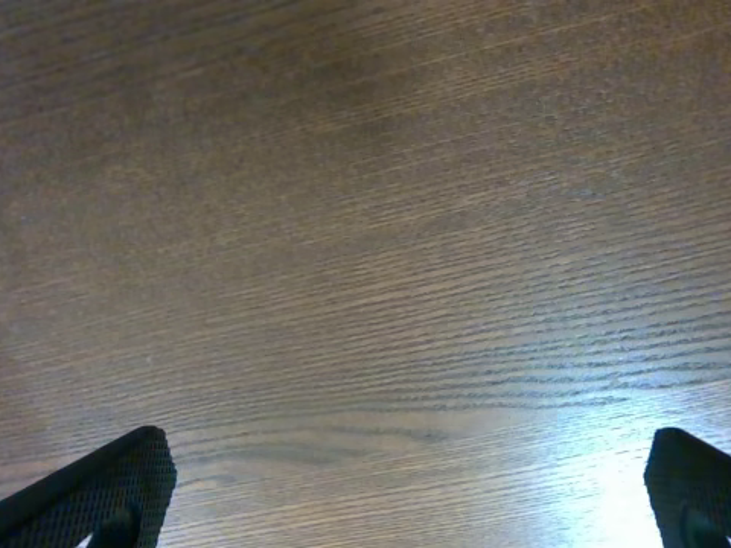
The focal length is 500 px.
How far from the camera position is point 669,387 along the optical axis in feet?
0.632

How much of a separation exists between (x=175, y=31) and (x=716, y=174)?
21.5 cm

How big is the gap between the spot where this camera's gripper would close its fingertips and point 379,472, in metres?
0.133

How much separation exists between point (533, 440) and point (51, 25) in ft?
0.846

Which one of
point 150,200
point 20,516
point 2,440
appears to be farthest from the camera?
point 2,440

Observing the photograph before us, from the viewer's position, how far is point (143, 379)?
22.4 cm

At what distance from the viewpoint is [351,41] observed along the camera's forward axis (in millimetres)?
188

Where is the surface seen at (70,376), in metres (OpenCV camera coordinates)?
(-0.130, 0.046, 0.229)

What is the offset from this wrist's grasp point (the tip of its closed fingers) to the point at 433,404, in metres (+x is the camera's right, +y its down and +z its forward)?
(0.021, 0.021, 0.113)

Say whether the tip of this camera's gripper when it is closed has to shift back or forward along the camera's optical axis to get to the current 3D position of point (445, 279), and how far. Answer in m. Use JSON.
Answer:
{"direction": "forward", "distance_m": 0.104}

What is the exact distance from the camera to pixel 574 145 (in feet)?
0.597

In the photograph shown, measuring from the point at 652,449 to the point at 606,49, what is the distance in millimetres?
149

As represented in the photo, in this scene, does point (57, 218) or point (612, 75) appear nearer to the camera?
point (612, 75)

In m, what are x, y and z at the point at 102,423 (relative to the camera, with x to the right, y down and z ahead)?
(-0.117, 0.067, 0.231)

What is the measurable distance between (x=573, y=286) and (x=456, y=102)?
0.282 ft

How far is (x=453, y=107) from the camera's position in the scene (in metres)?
0.186

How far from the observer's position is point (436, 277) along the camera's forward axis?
0.199 meters

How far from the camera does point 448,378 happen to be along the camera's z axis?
8.07 inches

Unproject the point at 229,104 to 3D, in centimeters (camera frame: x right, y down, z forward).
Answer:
(-5.3, -6.7, 19.9)

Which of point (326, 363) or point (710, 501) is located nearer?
point (710, 501)

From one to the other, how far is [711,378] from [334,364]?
0.156 m

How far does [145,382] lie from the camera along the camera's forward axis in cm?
22.5

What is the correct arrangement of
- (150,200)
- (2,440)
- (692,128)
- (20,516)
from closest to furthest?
(20,516)
(692,128)
(150,200)
(2,440)

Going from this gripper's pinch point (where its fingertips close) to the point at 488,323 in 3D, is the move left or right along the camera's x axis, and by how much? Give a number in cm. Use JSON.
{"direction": "right", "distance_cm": 4.2}

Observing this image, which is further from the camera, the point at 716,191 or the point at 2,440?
the point at 2,440

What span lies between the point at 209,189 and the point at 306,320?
0.066m

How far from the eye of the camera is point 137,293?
0.218m
